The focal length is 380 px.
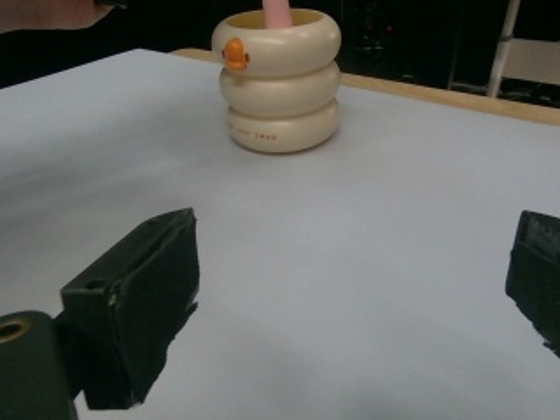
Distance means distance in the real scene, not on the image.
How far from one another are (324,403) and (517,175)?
22.5cm

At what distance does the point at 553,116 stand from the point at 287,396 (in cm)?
41.4

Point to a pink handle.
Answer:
[277,11]

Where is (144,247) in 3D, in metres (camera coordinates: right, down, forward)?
(-0.025, 0.007, 0.074)

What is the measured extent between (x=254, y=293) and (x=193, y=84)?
35.6cm

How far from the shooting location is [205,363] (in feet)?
0.592

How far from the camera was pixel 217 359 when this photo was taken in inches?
7.11

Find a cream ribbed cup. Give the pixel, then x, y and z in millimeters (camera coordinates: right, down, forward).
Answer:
[280,83], at (1, -95, 287)

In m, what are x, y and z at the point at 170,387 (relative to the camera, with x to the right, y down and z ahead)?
(-0.048, 0.079, 0.173)

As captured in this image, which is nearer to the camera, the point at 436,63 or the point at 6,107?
the point at 6,107

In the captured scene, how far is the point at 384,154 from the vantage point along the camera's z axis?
313 millimetres

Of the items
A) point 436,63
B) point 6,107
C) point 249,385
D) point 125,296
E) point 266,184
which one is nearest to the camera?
point 125,296

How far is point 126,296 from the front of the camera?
6.5 cm

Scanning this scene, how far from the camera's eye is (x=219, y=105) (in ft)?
1.397

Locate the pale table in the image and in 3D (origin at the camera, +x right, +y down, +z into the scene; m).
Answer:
(399, 202), at (0.084, -0.005, 0.261)

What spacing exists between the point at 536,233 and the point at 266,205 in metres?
0.204

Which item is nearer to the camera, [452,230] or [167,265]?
[167,265]

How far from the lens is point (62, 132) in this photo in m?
0.402

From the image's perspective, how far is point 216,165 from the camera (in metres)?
0.324

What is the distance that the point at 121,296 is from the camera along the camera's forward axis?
64 mm
